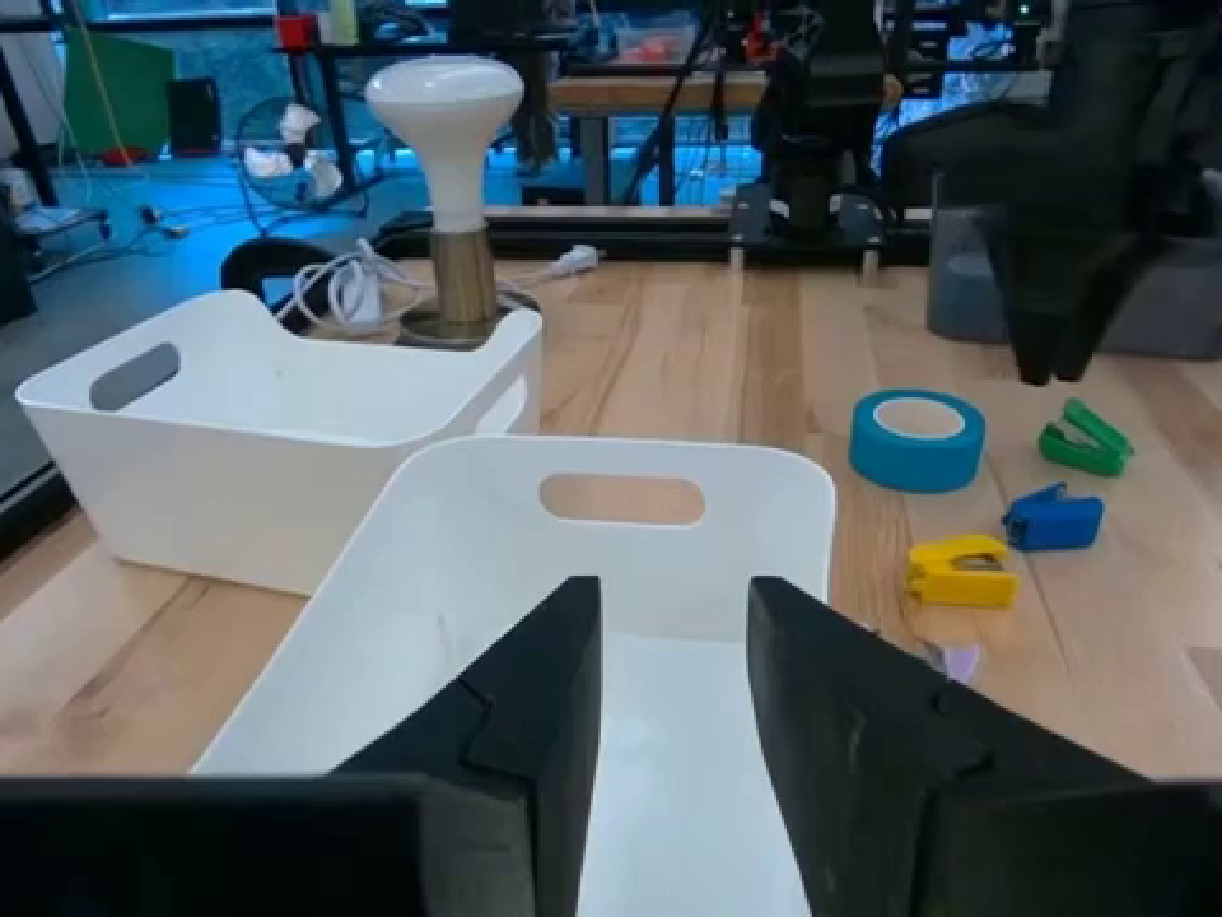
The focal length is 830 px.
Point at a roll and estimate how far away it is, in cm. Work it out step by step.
Location: (917, 429)
Opposite edges: (851, 441), (983, 441)
Size in the image = 983 − 851 = 132 px
Actual size ≈ 5.9 cm
Distance = focal length × actual size ÷ size in the image = 830 × 5.9 ÷ 132 = 37.1 cm
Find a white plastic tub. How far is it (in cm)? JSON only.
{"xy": [227, 429], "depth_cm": 29.3}
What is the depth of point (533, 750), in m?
0.062
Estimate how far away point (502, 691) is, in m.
0.072
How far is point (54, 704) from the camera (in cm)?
29.2
